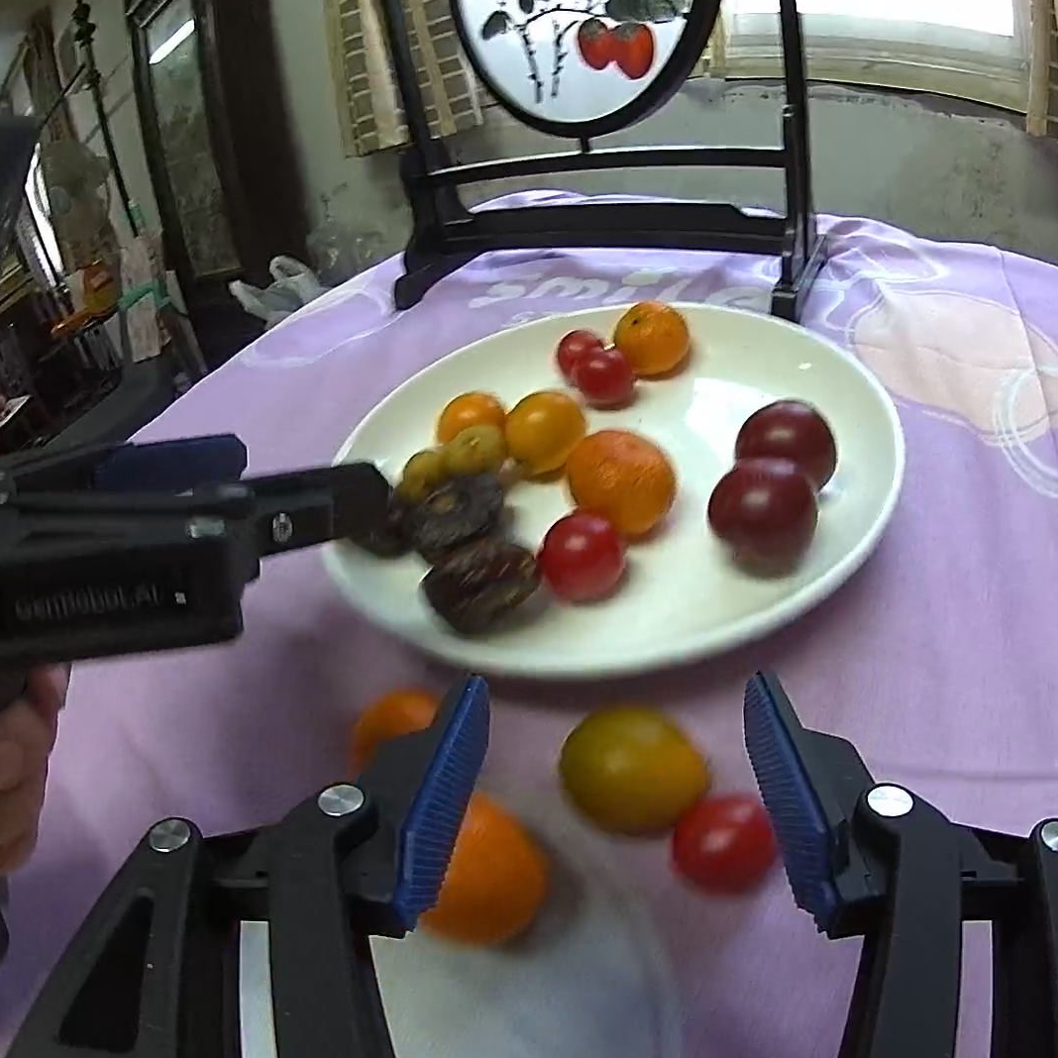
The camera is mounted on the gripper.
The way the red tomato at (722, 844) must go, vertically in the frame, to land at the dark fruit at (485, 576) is up.
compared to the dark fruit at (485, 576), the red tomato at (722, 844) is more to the right in this shot.
